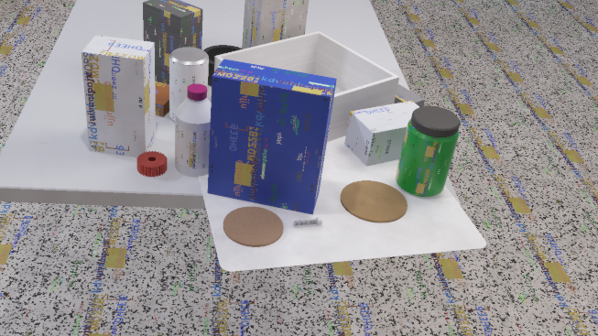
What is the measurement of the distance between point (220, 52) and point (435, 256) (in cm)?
93.3

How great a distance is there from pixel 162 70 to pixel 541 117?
1.866 m

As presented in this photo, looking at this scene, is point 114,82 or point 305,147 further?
point 114,82

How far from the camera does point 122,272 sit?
1763mm

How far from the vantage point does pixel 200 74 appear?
3.760 ft

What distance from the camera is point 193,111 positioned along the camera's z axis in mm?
1018

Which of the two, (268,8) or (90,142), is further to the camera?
(268,8)

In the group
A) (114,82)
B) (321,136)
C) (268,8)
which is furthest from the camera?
(268,8)

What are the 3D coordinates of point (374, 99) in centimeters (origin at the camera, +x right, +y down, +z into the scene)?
(13.2, -12.1, 122.2)

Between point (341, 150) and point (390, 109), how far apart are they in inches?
4.31

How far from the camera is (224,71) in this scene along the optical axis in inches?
37.02

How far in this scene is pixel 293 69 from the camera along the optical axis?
136.8 cm

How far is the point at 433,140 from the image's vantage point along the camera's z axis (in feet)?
3.379

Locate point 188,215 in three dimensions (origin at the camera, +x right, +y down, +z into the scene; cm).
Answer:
(-32.3, 13.9, 198.4)

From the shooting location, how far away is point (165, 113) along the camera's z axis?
1.213 metres

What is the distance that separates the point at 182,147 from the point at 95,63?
0.180 metres

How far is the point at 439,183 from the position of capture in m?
1.079
